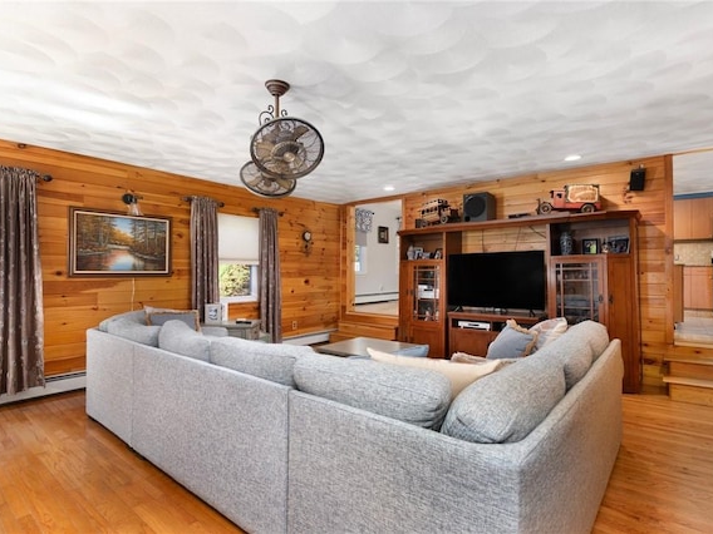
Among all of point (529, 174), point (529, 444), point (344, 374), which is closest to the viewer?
point (529, 444)

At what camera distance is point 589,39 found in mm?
2023

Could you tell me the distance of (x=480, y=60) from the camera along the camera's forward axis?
7.38ft

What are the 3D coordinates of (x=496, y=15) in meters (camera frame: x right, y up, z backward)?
(0.67, 1.19, -1.86)

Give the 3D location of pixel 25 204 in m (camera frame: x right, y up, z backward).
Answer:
(-3.01, 0.57, -3.67)

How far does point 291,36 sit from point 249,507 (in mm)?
2279

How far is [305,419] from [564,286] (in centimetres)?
368

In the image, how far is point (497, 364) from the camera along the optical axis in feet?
5.56

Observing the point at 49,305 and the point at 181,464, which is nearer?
the point at 181,464

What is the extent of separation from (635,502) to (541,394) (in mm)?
1341

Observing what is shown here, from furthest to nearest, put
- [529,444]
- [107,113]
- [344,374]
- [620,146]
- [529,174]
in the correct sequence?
[529,174] > [620,146] > [107,113] > [344,374] > [529,444]

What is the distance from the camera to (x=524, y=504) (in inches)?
40.9

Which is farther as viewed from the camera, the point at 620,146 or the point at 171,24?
the point at 620,146

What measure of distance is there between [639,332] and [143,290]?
5.39 m

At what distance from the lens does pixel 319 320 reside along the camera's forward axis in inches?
260

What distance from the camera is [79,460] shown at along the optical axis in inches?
99.5

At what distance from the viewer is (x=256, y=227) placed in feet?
18.6

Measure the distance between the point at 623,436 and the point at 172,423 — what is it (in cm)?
307

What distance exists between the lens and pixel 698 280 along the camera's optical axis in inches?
268

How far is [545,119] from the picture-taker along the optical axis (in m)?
3.10

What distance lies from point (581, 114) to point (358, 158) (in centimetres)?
210

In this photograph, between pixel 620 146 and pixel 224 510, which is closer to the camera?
pixel 224 510

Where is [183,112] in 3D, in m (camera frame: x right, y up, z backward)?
(-1.32, 1.18, -3.04)
